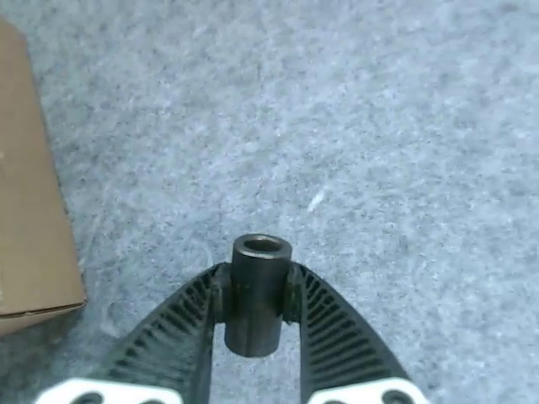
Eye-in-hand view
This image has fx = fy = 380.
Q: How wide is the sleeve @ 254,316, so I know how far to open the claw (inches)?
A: I'd say 0.7 inches.
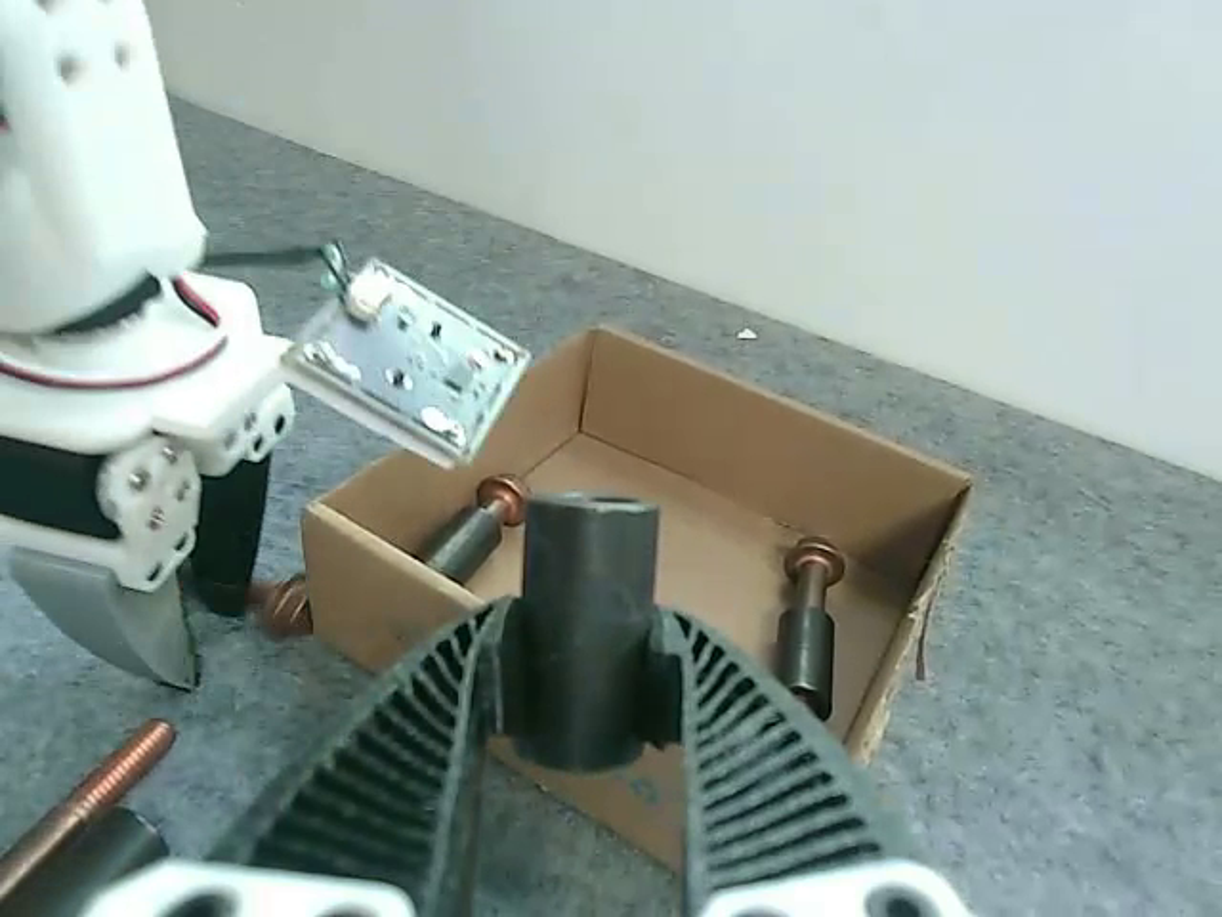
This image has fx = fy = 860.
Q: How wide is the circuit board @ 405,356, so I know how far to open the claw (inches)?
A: I'd say 1.6 inches.
